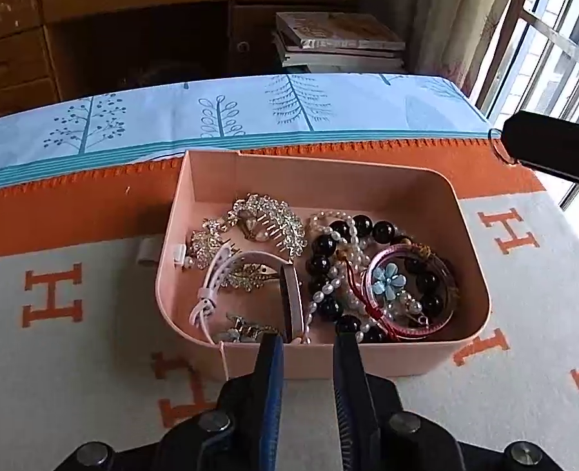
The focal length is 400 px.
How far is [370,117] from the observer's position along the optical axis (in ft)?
1.223

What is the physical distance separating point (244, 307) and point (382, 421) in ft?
0.516

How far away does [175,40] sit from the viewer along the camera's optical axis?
117.7 cm

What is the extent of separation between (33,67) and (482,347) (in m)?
1.156

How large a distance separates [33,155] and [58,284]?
15.5cm

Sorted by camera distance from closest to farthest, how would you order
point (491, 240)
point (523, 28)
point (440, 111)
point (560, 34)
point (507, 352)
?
point (507, 352)
point (491, 240)
point (440, 111)
point (560, 34)
point (523, 28)

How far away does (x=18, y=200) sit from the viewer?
0.881 ft

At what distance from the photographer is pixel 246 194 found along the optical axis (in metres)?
0.271

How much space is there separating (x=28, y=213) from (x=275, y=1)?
0.858m

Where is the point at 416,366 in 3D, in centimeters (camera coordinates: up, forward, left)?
(-7.1, 20.0, -6.9)

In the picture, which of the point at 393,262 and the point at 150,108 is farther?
the point at 150,108

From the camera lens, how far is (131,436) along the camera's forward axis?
0.582ft

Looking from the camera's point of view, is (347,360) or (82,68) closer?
(347,360)

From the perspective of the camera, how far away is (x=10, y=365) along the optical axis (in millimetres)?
189

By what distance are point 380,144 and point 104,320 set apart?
0.867ft

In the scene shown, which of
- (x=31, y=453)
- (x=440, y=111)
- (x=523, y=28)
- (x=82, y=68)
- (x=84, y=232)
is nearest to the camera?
(x=31, y=453)

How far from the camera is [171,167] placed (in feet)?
0.986

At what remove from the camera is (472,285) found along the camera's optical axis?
21.0 cm

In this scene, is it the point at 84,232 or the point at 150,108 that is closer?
the point at 84,232

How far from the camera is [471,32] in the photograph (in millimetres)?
562

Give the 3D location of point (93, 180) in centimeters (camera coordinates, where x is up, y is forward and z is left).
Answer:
(4.4, 28.7, 15.6)

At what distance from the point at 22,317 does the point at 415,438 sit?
0.798ft

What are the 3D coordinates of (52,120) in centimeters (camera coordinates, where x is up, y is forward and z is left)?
(11.7, 33.9, 24.1)
